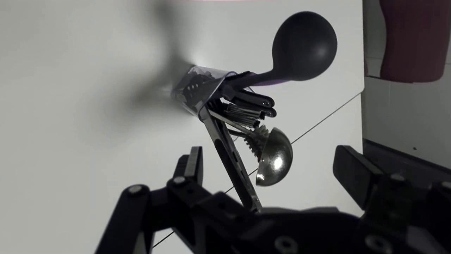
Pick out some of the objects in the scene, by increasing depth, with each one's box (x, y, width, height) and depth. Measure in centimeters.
- black ladle: [223, 11, 114, 81], 29.6 cm
- metal ladle: [209, 110, 84, 76], 31.9 cm
- red chair: [379, 0, 72, 83], 111.8 cm

